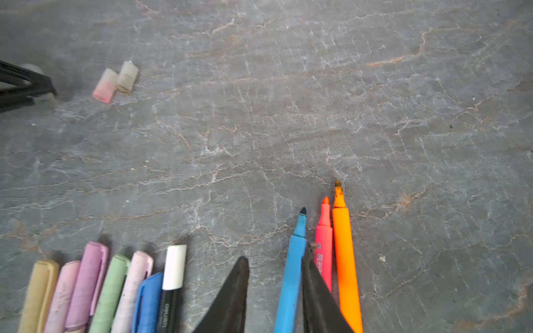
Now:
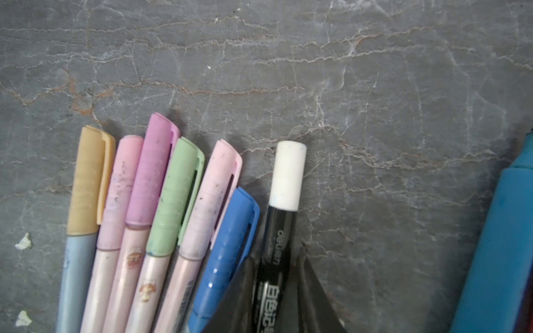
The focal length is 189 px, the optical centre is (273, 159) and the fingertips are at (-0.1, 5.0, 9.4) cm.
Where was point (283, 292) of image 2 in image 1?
out of view
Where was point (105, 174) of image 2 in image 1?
[47, 295]
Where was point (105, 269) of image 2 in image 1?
out of view
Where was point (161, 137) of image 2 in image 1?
[93, 258]
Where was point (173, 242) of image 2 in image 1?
[107, 331]
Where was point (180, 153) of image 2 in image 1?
[112, 267]
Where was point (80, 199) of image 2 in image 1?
[26, 319]
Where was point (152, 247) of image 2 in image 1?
out of view
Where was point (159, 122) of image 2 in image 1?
[92, 248]
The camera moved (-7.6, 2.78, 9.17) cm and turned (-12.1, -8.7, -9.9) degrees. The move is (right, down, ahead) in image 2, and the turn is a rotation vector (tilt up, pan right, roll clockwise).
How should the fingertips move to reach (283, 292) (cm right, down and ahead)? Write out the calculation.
Match in image 1: out of view, so can't triangulate
Estimated depth: about 8.8 cm
Right of the camera: about 0.5 cm
Down from the camera: about 5.8 cm
Offset = (right, down, depth) - fingertips = (0.5, 5.8, 8.8) - (-0.1, 5.0, 9.4) = (0.6, 0.8, -0.6) cm
Between the fingers? yes
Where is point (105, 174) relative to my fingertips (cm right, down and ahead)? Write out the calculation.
Match in image 1: (47, 295)
Lens distortion: small, but non-square pixels can throw off triangulation
Estimated depth: about 10.7 cm
Right of the camera = (x - centre x) * depth / focal length = (105 - 273) * 10.7 / 189 = -9.5 cm
Down from the camera = (y - centre y) * depth / focal length = (174 - 159) * 10.7 / 189 = 0.8 cm
Offset = (right, down, depth) - fingertips = (-9.5, 0.8, 10.7) - (-0.1, 5.0, 9.4) = (-9.4, -4.2, 1.3) cm
Between the fingers? no
